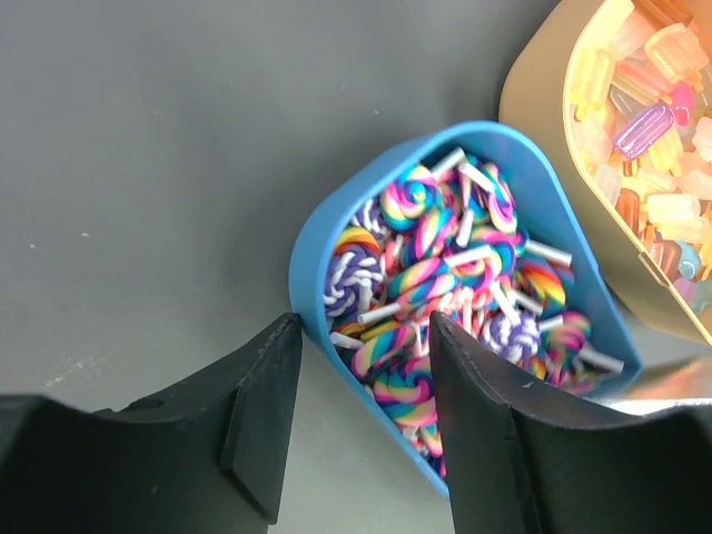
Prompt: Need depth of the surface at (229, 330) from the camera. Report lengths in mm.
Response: 160 mm or so.

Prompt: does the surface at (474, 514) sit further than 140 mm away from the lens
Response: No

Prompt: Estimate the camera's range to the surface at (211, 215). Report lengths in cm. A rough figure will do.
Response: 15 cm, roughly.

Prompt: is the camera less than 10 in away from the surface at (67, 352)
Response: Yes

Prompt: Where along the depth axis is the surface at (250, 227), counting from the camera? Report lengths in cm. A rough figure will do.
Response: The depth is 16 cm.

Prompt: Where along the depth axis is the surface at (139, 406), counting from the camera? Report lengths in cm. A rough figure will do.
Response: Its depth is about 7 cm.

